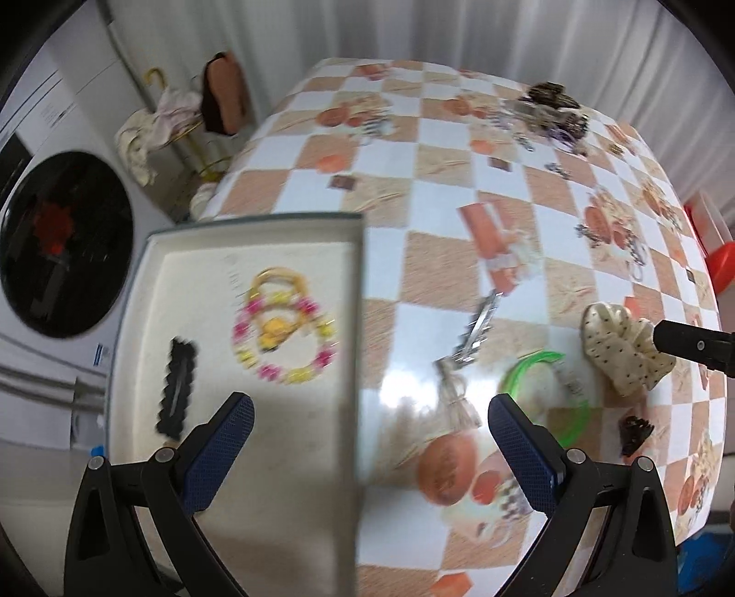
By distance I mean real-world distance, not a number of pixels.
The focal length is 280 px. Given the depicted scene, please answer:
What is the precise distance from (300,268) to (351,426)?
4.99 inches

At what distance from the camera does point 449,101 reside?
32.3 cm

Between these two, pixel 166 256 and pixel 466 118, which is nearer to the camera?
pixel 166 256

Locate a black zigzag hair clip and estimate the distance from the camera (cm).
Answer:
[177,385], 18.1 cm

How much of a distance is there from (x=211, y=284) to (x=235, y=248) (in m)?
0.040

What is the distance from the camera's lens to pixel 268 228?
21.3 cm

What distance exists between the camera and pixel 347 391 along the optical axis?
0.187m

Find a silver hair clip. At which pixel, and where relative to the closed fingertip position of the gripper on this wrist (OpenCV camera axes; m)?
(478, 330), offset (0.082, -0.022, 0.073)

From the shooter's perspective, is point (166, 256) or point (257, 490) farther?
point (166, 256)

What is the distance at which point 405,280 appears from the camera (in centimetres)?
22.0

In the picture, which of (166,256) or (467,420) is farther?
(166,256)

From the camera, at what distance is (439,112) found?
0.308m

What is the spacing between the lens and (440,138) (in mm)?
285

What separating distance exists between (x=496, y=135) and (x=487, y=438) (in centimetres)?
35.1

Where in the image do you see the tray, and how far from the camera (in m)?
[353,321], 0.205 m

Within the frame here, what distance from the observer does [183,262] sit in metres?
0.229

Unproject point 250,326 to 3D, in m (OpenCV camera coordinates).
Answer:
(-0.089, 0.009, 0.197)

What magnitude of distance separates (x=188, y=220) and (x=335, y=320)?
1157 millimetres

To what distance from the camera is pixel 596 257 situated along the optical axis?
0.731 ft

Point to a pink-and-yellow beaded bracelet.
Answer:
[284, 330]

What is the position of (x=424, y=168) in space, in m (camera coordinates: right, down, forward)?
(0.056, -0.151, 0.264)
